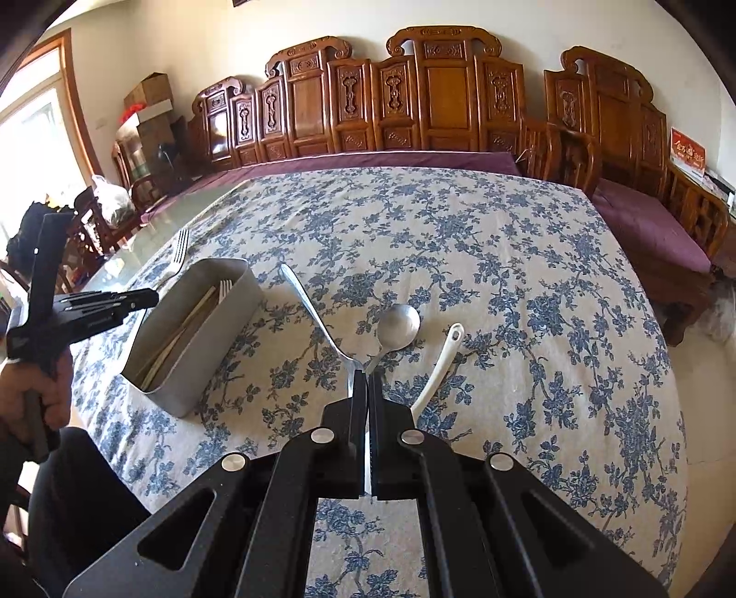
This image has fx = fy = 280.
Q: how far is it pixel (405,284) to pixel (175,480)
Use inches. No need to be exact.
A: Somewhere around 14 in.
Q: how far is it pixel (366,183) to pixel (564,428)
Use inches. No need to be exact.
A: Somewhere around 23 in.
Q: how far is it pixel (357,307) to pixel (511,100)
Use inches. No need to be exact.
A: Somewhere around 48 in.
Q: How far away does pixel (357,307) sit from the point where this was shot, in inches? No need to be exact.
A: 13 in, roughly.
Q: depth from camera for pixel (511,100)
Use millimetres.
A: Its depth is about 850 mm.
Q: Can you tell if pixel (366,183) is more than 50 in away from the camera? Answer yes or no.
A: no
